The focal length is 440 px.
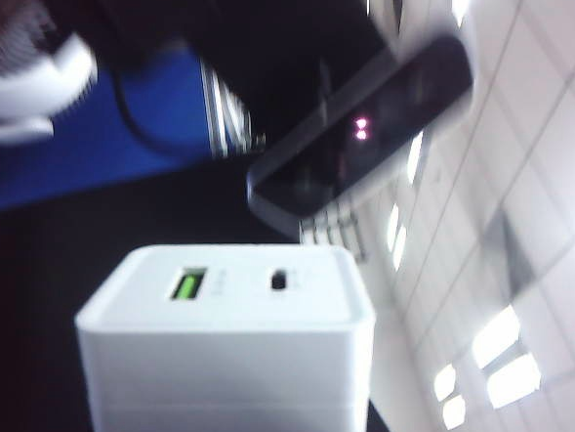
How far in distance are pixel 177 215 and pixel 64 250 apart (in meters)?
0.13

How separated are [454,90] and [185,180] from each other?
444 mm

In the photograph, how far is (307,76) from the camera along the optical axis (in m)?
0.13

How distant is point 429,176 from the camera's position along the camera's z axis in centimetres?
417.0

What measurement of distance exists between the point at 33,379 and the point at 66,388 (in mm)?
38

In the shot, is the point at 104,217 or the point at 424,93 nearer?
the point at 424,93

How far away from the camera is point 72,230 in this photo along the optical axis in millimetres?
518

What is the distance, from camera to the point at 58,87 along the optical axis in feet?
2.67

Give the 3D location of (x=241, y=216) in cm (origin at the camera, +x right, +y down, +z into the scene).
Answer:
(-5.1, 0.1, 49.0)

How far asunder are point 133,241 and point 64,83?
0.49 m

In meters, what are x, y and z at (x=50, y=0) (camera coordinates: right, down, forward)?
(-0.056, -0.051, 0.106)

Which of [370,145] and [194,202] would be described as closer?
[370,145]

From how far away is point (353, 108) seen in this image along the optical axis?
129 mm

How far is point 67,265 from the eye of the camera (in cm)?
49.2

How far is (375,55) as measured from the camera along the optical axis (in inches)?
4.94

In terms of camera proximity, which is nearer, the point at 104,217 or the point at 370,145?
the point at 370,145

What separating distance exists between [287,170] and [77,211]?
1.557 feet

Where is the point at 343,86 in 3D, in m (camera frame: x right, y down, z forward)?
(0.016, -0.037, 0.128)

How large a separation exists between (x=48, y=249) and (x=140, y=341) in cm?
51.4

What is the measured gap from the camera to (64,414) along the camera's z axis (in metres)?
0.41

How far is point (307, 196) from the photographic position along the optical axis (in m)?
0.14
